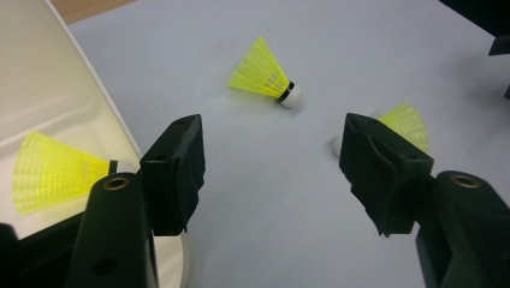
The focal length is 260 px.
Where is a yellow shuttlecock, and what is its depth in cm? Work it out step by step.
Pixel: (57, 172)
Opposite edges: (44, 206), (70, 146)
Span in pixels = sqrt((70 - 44)^2 + (206 - 146)^2) = 65 px
True span: about 4.9 cm
Distance from the camera = focal length * true span / span in pixels = 260 * 4.9 / 65 = 19.6 cm
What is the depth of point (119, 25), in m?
0.33
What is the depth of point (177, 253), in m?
0.22
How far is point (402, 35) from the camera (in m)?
0.40
